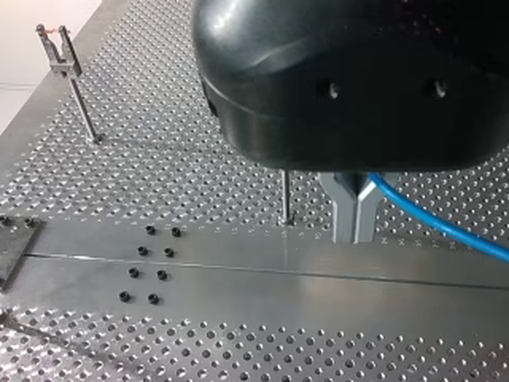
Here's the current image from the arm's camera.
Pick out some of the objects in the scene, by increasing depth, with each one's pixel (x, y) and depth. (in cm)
metal post with clamp: [67, 66], 58.3 cm
thin metal rod: [285, 218], 58.7 cm
thin metal rod: [91, 131], 66.6 cm

